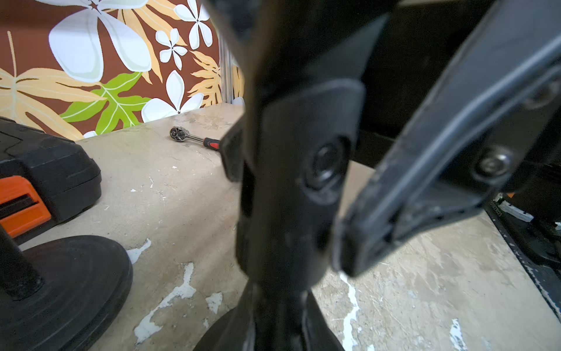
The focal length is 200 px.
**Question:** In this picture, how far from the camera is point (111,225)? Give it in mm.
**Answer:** 221 millimetres

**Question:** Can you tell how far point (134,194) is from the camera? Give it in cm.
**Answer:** 26.6 centimetres

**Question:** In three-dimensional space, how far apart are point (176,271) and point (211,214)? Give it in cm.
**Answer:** 7.4 centimetres

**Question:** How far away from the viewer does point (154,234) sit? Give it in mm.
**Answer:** 215 millimetres

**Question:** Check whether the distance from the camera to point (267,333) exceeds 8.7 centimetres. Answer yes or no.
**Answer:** No

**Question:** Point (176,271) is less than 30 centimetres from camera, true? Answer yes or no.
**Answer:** Yes

